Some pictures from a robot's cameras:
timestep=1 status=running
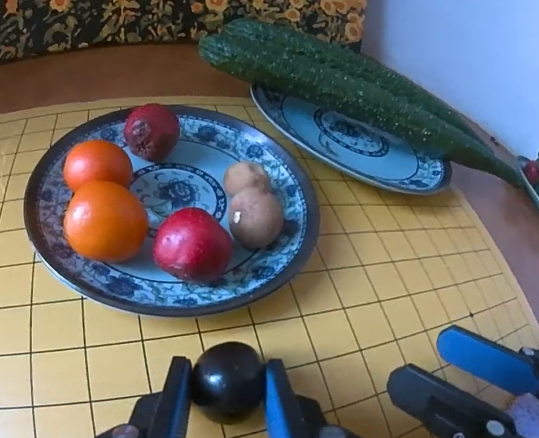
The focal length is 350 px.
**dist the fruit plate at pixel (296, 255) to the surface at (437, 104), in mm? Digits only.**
219

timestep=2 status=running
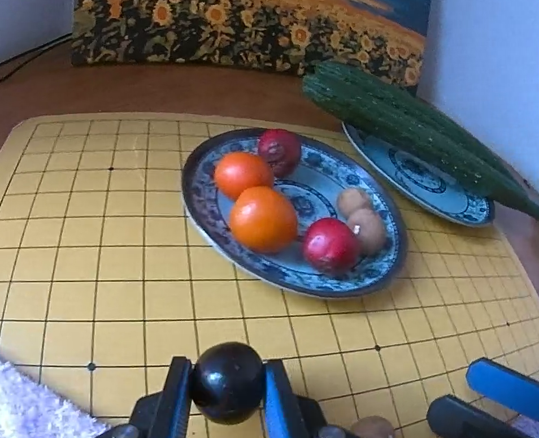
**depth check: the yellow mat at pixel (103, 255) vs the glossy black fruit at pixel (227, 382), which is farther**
yellow mat

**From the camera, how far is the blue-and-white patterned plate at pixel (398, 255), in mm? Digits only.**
204

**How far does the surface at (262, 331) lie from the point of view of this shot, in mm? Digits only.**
158

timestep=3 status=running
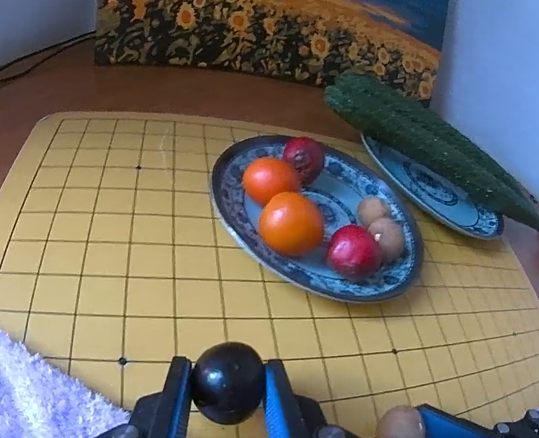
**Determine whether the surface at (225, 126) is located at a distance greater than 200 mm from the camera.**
Yes.

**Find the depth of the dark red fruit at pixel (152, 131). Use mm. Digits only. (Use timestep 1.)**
170

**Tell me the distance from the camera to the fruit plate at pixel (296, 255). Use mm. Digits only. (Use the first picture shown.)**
156

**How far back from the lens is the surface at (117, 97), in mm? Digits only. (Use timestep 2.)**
290

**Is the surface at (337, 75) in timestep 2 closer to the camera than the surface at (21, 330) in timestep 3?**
No.

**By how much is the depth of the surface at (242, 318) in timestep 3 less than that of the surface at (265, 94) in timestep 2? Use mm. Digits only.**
202

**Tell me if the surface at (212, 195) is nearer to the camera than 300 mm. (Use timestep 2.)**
Yes.

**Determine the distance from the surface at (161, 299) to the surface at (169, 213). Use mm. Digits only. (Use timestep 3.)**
59

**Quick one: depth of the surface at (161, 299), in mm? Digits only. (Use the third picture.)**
155

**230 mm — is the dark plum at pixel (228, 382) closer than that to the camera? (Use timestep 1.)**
Yes.

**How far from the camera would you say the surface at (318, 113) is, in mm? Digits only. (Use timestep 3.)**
373

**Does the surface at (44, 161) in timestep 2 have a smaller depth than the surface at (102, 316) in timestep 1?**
No.

